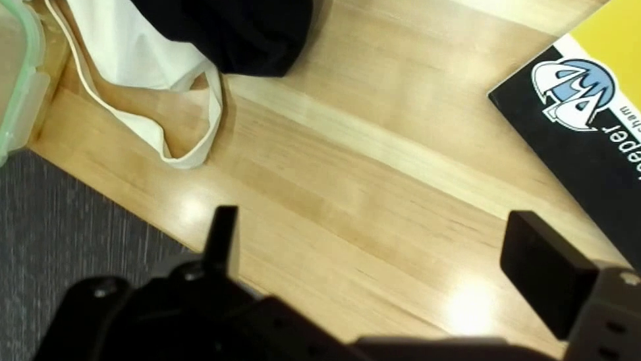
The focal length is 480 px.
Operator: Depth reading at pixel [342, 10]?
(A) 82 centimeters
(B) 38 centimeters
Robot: B
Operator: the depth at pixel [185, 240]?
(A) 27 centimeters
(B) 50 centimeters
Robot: B
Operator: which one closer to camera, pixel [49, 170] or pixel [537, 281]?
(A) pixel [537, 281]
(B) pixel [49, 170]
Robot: A
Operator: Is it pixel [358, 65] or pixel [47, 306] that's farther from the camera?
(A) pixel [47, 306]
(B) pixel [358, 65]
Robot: A
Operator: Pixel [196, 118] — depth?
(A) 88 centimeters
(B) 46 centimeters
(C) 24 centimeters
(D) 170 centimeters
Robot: B
